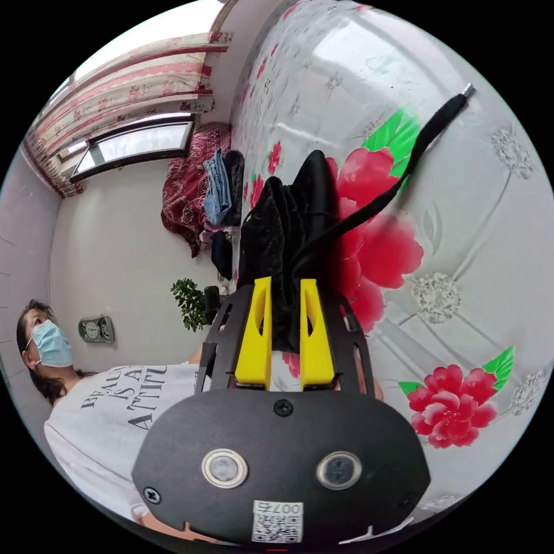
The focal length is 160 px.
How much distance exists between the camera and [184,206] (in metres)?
1.218

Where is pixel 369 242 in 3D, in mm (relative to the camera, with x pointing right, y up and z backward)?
(86, 37, -136)

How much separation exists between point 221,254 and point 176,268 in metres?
0.847

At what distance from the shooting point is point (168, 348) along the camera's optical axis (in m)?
1.493

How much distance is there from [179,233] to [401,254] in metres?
1.936

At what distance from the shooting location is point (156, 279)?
1488 millimetres

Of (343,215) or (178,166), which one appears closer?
(343,215)

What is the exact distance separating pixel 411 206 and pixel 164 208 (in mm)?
1767

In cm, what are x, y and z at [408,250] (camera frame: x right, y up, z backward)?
(10.2, 2.5, -10.1)

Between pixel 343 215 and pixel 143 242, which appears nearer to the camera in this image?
pixel 343 215

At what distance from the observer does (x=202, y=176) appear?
1181mm

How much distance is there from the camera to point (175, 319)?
5.080 ft

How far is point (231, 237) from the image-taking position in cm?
109.7

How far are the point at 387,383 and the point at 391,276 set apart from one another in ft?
0.333

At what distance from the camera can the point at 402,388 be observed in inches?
4.01

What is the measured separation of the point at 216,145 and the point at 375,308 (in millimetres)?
1865

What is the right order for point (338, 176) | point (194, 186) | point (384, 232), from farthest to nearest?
point (194, 186) > point (338, 176) > point (384, 232)

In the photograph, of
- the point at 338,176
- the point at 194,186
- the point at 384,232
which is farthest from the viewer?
the point at 194,186

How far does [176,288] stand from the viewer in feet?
3.737

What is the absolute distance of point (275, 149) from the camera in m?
0.325

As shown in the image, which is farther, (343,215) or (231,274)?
(231,274)

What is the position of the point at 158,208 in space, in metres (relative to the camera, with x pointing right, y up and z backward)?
(-1.369, 0.856, -1.460)

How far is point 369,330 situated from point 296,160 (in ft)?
0.960
